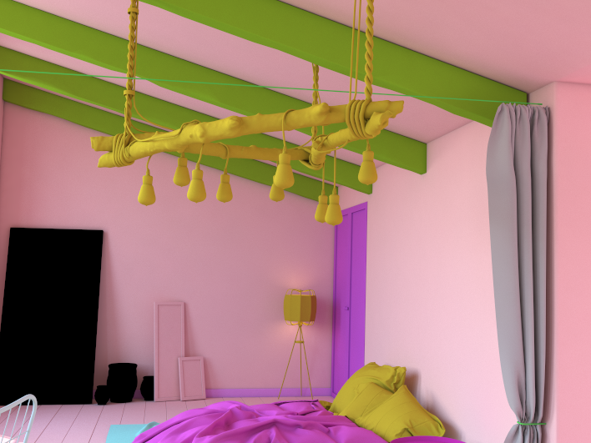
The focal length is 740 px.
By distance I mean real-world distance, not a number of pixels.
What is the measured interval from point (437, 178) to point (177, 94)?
9.86ft

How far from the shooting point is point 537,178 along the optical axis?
466 centimetres

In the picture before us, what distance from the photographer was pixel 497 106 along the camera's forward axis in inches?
195

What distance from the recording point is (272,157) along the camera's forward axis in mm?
4839

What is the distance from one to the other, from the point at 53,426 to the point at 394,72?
18.1 ft

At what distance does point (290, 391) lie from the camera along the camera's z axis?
33.6 feet

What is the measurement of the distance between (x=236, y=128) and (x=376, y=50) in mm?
1499

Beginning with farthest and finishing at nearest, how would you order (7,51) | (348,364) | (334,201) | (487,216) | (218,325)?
(218,325) > (348,364) > (7,51) > (487,216) > (334,201)

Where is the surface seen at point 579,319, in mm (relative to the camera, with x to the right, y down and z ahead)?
(1786, 614, 4583)

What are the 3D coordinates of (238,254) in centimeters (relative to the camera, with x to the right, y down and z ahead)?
(-79, 46, 1026)

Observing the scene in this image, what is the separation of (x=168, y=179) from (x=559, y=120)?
6486mm

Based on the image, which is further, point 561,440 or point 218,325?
point 218,325

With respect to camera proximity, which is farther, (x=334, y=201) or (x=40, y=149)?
(x=40, y=149)

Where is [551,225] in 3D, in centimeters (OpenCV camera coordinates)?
(163, 3, 465)

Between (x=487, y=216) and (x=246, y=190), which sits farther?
(x=246, y=190)

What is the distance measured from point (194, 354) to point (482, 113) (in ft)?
20.7

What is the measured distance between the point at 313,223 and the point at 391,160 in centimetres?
371

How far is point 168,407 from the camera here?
9.25 meters

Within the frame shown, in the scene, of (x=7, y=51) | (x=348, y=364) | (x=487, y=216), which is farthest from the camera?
(x=348, y=364)

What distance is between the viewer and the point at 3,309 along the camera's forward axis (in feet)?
31.0

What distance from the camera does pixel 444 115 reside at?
5993 mm

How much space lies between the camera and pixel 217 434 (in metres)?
6.01

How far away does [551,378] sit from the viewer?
15.0 ft
